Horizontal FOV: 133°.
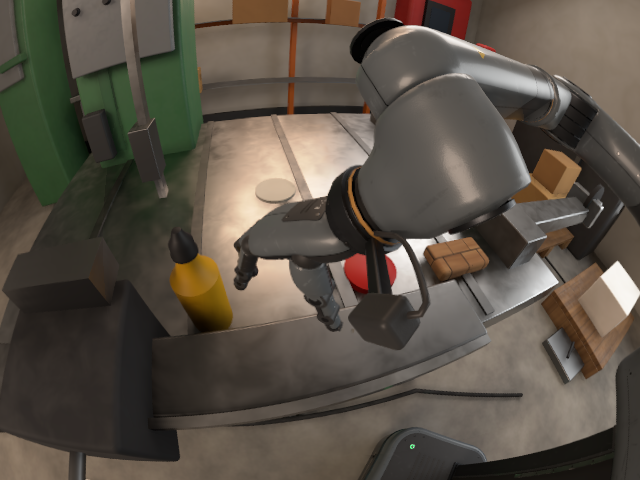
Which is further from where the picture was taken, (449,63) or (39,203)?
(39,203)

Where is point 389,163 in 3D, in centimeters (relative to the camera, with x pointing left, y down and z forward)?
(-3.6, -3.9, 13.5)

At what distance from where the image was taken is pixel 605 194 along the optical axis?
1.498 meters

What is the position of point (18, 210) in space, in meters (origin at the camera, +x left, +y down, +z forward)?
(3.553, -0.348, 1.834)

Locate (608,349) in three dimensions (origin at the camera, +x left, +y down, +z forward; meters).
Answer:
(-2.022, 0.767, 1.056)

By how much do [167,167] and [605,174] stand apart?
1.007m

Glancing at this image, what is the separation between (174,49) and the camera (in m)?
0.569

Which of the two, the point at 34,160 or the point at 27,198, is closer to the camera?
the point at 34,160

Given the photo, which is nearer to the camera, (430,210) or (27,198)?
(430,210)

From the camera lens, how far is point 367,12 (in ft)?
8.449

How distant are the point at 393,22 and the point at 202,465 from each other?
142.2 cm

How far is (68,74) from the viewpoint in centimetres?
191.8

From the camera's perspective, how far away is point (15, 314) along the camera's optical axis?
327 mm

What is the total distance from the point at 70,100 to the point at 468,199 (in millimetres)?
3091

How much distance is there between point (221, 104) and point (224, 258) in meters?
3.212

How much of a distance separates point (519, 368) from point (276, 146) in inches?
68.41

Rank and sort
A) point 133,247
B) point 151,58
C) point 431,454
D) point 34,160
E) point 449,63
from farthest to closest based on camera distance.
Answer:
point 34,160, point 431,454, point 151,58, point 133,247, point 449,63

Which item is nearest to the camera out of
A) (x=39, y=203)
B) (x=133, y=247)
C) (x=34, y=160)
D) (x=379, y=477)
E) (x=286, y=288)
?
(x=286, y=288)

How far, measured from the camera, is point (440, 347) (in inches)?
12.78

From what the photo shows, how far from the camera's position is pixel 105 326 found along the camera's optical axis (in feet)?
0.727

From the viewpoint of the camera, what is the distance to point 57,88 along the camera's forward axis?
1475mm

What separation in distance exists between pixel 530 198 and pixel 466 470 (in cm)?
196.9

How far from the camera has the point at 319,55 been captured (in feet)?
9.490
